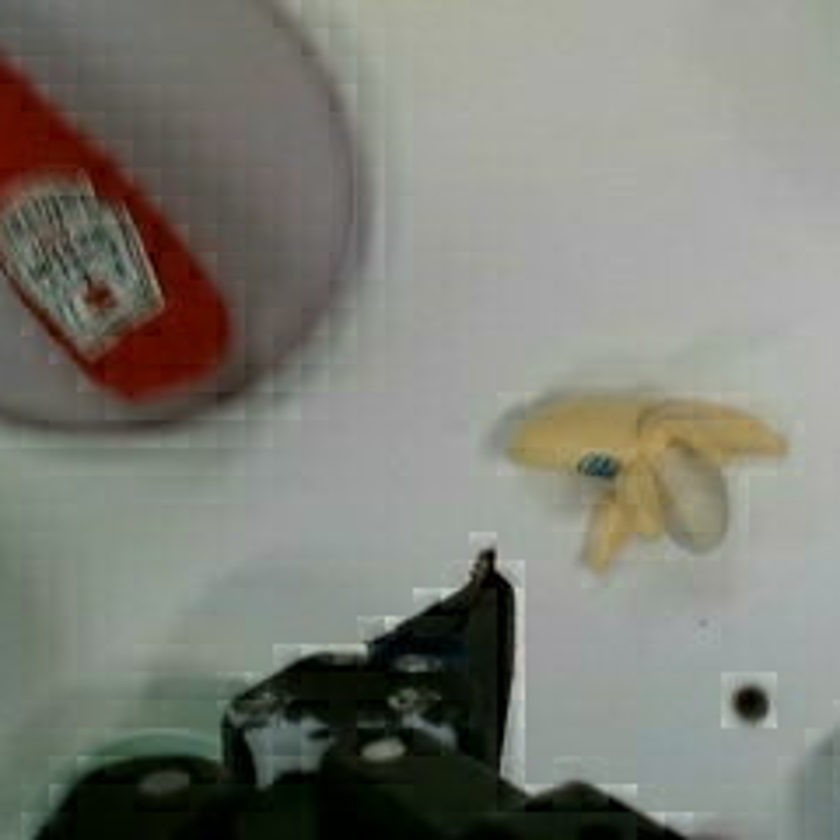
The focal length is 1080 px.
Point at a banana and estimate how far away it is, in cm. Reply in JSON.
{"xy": [645, 460], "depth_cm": 49.4}
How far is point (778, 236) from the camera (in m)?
0.510
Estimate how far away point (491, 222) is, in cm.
50.6
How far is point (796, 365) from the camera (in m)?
0.509
